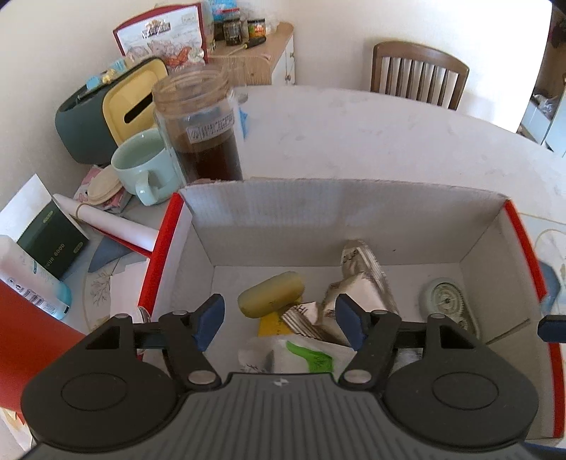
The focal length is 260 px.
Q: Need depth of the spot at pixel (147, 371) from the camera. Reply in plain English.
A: Looks like 58 millimeters.
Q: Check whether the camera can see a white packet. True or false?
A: True
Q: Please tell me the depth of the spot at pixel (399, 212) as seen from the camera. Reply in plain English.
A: The camera is 197 millimeters from the spot at pixel (399, 212).
